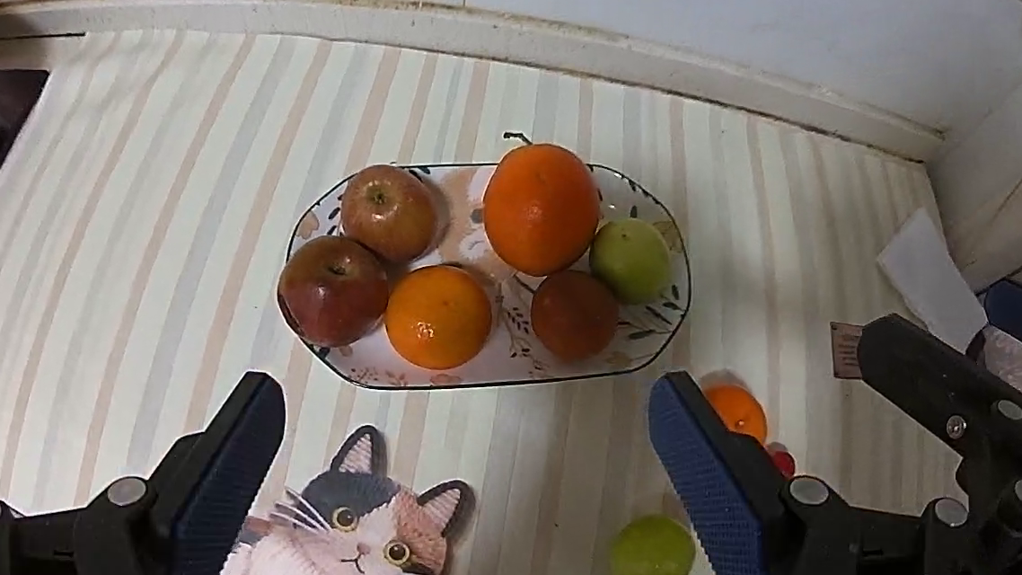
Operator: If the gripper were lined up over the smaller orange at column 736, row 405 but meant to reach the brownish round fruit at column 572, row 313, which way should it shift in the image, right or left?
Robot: Left
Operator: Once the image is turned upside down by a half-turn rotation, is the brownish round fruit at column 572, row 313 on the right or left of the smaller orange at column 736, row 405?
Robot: Right
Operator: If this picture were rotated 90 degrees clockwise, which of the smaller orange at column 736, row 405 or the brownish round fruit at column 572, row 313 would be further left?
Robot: The smaller orange
